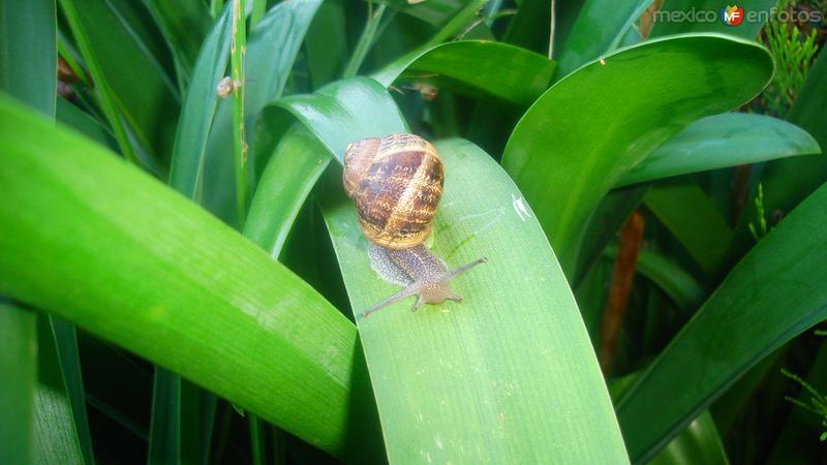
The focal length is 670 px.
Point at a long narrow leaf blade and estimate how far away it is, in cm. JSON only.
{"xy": [723, 146], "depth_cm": 20.3}
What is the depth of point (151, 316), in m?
0.12
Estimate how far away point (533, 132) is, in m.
0.18
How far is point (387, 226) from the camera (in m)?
0.18
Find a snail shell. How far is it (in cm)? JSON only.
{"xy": [394, 188], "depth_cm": 18.7}
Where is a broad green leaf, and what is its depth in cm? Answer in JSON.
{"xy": [622, 121], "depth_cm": 17.5}
